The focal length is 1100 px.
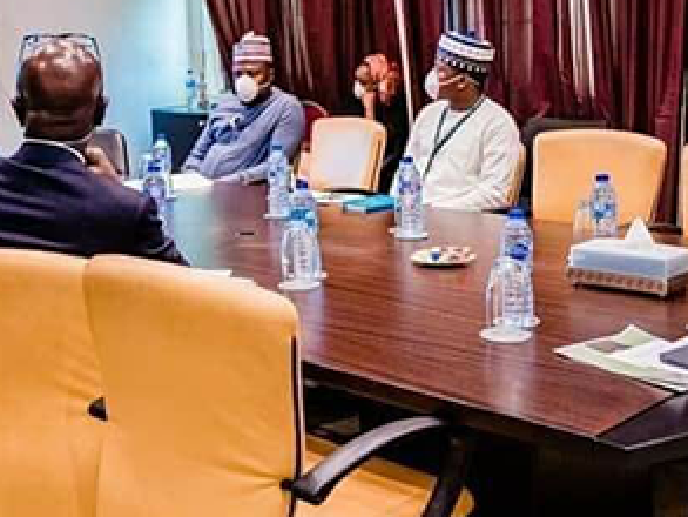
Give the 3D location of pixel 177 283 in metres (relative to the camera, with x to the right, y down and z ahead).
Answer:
(-0.24, 0.04, 1.61)

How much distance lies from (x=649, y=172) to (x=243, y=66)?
2024mm

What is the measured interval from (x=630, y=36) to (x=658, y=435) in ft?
10.8

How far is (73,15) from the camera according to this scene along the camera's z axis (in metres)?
6.01

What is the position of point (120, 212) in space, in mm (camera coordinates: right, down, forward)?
(-432, -90, 2160)

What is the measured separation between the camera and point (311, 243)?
258 cm

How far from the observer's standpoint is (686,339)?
6.62ft

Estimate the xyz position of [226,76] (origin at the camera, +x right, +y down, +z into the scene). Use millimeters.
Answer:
(-690, -1075, 6487)

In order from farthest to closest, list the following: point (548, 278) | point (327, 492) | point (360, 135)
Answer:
point (360, 135) → point (548, 278) → point (327, 492)

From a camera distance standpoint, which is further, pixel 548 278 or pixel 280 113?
pixel 280 113

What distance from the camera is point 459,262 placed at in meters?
2.66

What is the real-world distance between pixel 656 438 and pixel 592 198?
150 cm

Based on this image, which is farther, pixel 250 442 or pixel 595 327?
pixel 595 327

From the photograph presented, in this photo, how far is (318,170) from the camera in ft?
14.5

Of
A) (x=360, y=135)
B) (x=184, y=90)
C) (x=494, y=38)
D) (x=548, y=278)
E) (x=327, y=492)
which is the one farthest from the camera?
(x=184, y=90)

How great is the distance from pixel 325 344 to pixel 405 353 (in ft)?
0.54

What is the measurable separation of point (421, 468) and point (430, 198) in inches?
75.1

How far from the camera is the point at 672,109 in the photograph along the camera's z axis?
446 cm

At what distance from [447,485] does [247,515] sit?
374 millimetres

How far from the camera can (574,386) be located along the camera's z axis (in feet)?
5.89

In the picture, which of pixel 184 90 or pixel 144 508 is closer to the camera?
pixel 144 508

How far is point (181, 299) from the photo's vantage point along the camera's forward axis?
63.5 inches

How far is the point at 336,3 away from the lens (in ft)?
18.8
